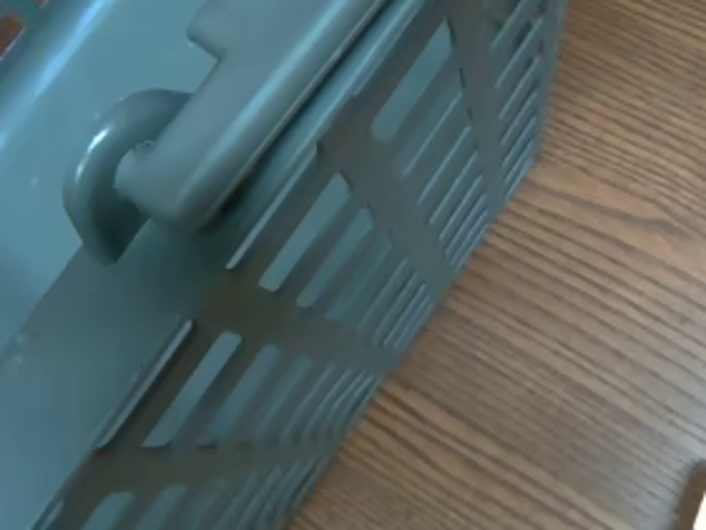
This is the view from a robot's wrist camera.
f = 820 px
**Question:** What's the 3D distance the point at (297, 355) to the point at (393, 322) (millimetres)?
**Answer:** around 86 millimeters

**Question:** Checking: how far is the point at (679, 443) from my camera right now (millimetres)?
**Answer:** around 324 millimeters

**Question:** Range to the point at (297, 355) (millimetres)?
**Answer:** around 201 millimeters

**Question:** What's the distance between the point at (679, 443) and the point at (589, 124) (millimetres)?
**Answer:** around 149 millimeters

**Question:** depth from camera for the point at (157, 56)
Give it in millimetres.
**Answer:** around 414 millimeters

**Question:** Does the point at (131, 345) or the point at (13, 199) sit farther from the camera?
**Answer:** the point at (13, 199)

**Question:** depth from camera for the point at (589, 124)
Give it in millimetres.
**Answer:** around 368 millimeters

